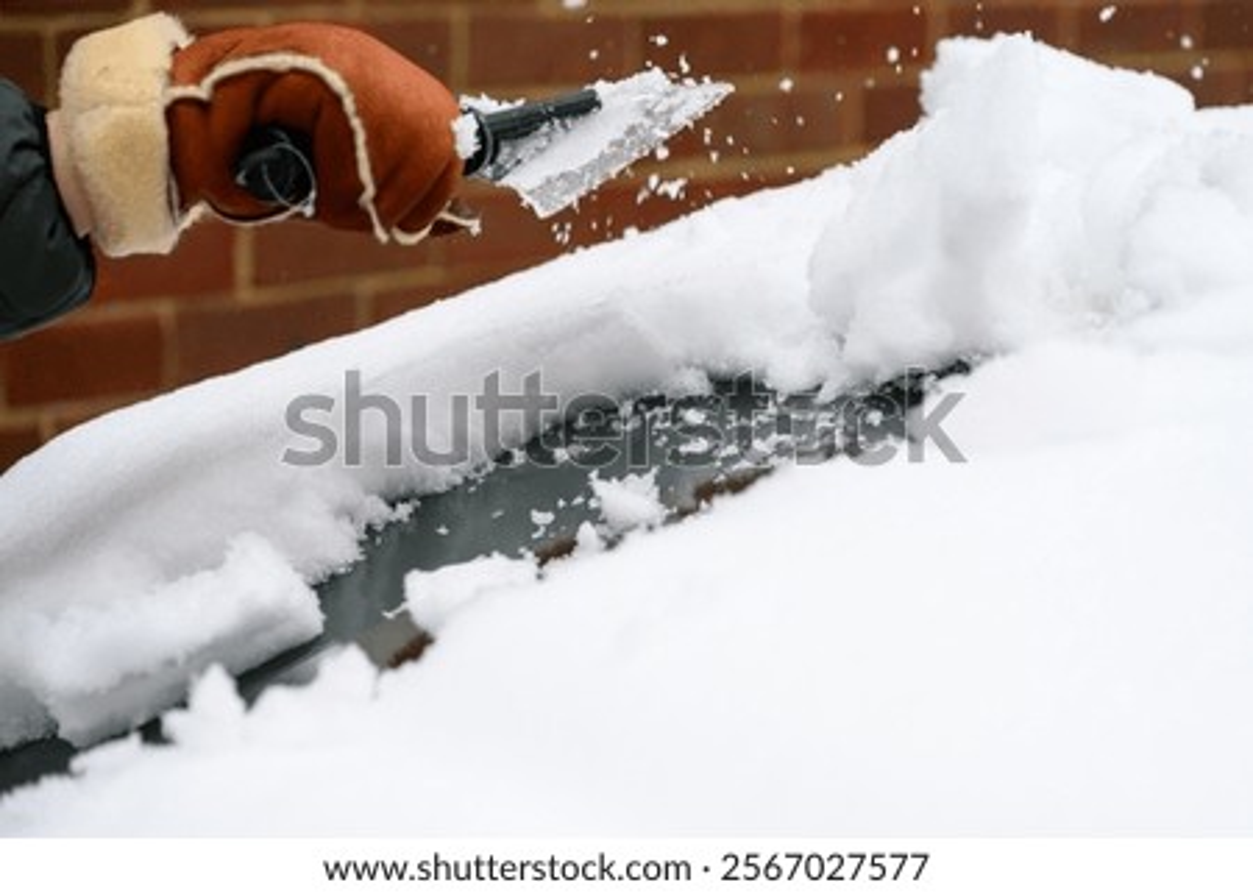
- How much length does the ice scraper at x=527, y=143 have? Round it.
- 0.23 meters
